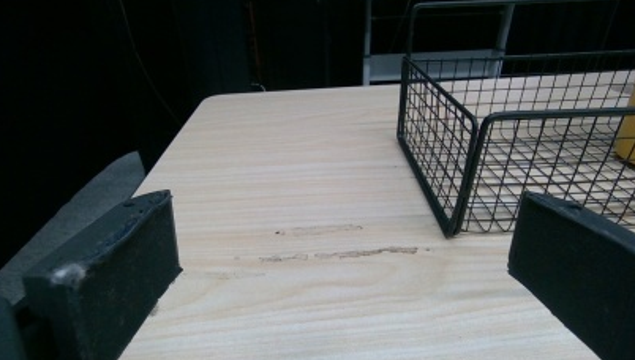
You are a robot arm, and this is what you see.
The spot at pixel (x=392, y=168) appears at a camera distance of 0.294 meters.
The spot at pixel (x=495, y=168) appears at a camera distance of 0.283 meters.
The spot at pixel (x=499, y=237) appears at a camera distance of 0.214 meters.
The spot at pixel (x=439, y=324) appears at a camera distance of 0.165 meters.
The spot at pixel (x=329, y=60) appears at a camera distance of 1.701 meters.
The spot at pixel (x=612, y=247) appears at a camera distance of 0.059 meters.
